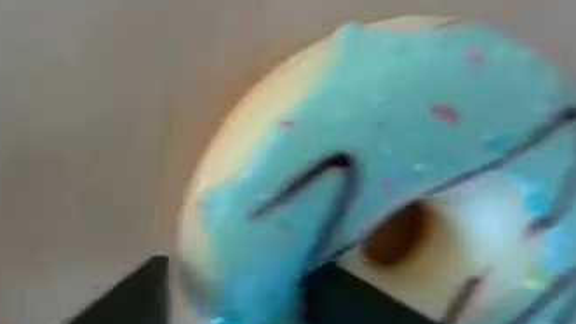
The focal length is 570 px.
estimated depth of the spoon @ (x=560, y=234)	Not in frame
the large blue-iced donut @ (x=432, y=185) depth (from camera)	102mm
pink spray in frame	No
